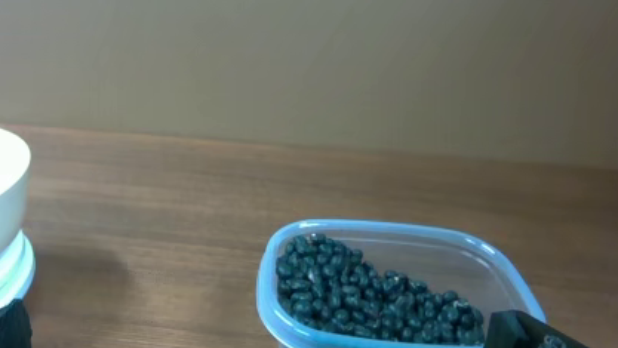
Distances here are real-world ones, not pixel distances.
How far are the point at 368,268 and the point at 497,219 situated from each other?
245 mm

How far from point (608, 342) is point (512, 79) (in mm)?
335

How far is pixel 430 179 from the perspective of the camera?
0.589m

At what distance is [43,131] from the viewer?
59.8 centimetres

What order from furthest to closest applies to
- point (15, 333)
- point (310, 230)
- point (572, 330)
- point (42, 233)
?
point (42, 233)
point (572, 330)
point (310, 230)
point (15, 333)

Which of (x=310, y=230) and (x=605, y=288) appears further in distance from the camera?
(x=605, y=288)

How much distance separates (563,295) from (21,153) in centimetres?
44.4

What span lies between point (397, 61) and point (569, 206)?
0.253 meters

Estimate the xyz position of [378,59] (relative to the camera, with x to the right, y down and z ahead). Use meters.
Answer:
(0.084, -0.140, 0.592)

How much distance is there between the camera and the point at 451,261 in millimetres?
346

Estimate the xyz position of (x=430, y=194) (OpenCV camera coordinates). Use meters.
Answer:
(0.135, 0.023, 0.554)

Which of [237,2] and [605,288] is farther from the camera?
[237,2]

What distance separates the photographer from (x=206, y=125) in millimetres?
625

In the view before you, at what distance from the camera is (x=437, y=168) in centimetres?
62.1

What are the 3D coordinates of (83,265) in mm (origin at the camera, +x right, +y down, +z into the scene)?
(-185, 76, 382)

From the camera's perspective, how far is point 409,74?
23.71 inches

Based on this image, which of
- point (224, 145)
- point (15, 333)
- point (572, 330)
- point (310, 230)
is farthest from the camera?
point (224, 145)

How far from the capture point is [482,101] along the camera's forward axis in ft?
2.038

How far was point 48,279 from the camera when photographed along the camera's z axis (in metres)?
0.363

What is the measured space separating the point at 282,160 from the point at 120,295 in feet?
0.926

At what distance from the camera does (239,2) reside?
55.4 centimetres

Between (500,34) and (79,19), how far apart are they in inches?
19.92

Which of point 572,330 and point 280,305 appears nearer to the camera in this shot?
point 280,305
